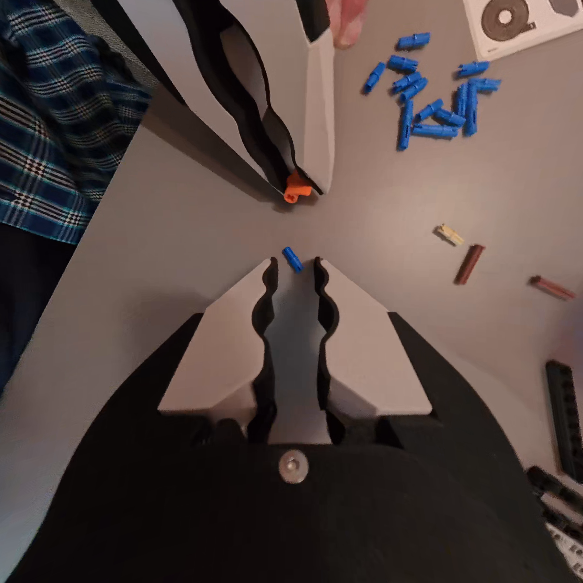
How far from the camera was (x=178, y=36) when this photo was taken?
3.65 inches

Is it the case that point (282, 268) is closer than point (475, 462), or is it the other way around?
point (475, 462)

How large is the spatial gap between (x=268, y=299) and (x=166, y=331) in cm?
9.5

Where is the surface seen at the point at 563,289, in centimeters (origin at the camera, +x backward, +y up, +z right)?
(-14.3, 0.1, 15.3)

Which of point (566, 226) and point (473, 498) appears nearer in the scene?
point (473, 498)

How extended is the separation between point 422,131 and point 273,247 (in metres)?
0.10

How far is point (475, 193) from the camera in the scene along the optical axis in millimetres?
145

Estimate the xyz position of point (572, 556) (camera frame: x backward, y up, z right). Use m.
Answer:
(-0.153, -0.156, 0.166)

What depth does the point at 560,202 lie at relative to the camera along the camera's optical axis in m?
0.14

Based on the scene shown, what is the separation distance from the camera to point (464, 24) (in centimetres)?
13.7

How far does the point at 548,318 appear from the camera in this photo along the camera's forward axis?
149mm

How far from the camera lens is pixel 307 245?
0.15 metres

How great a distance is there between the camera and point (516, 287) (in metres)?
0.15

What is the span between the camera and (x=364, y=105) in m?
0.14

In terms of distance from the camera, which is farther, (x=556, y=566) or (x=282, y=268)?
(x=282, y=268)

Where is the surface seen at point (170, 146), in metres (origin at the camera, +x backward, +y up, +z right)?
(-0.154, 0.086, -0.071)

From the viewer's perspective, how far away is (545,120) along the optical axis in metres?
0.14

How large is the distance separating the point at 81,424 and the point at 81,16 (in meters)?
0.90

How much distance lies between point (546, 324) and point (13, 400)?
0.33m

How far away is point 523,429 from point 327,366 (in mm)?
166

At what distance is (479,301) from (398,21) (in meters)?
0.16
